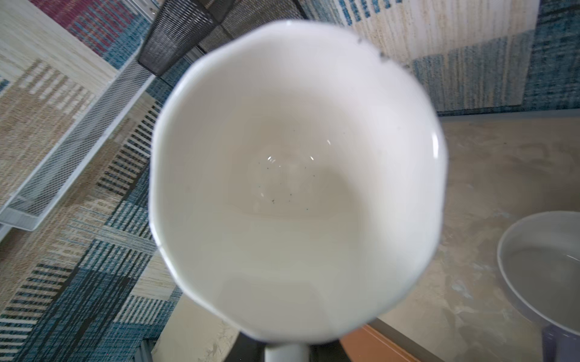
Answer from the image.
Need depth of the point at <380, 32> from the camera.
12.6 inches
Report the depth value at the point at <153, 326>.
24.2 inches
Check whether the point at <138, 298> lies at a greater depth than the point at <477, 298>. (Y/N)
Y
Camera distance of the point at <345, 60>?
2.0 inches
